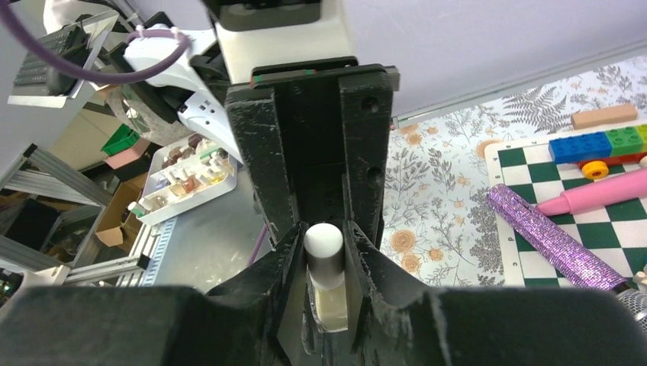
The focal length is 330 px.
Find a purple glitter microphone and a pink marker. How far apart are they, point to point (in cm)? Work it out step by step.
Purple glitter microphone: at (571, 258), depth ≈ 37.7 cm
Pink marker: at (621, 188), depth ≈ 41.3 cm
Offset across the image ≈ 12.1 cm
Depth offset = 41.3 − 37.7 = 3.6 cm
Distance = √(offset across the image² + depth offset²) = √(12.1² + 3.6²) = 12.6 cm
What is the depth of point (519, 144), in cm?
54.2
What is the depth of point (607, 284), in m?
0.346
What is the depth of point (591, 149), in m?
0.438
